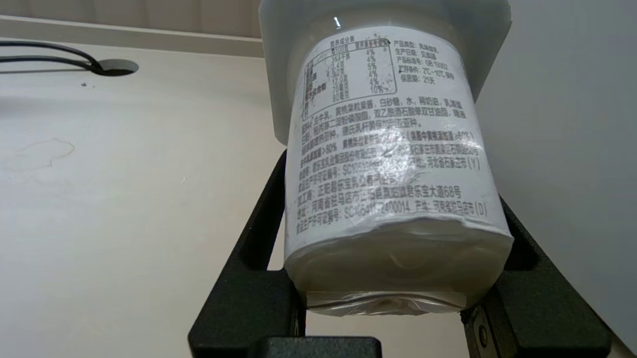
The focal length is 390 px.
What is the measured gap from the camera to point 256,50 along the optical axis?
630 mm

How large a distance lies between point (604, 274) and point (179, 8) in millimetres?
622

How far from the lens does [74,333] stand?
24.5 centimetres

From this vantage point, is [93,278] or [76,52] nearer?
[93,278]

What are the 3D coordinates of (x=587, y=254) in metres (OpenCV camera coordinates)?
(0.205, 0.057, 0.283)

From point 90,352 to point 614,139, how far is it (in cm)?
36.3

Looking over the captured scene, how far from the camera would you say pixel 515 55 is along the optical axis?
337mm

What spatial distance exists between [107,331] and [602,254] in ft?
1.118

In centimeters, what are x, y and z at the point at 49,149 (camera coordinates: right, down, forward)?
(-25.5, -2.9, 38.5)

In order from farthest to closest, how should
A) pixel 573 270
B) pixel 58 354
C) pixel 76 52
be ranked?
pixel 76 52
pixel 573 270
pixel 58 354

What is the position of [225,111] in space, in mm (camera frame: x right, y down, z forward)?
(-115, -84, 488)

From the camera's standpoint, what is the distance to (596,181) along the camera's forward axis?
0.892ft

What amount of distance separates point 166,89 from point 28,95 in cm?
14.4

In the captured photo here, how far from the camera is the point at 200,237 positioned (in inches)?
12.54

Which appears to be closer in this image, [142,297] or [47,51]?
[142,297]

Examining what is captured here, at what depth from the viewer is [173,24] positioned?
0.610 meters

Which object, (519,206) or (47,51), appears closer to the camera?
(519,206)

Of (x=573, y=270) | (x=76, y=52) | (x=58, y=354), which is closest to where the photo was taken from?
(x=58, y=354)

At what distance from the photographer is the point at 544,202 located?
318 mm

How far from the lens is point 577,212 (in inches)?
11.36

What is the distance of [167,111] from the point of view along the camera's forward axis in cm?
46.9

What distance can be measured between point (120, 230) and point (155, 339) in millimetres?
104

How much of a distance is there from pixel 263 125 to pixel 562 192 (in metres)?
0.322
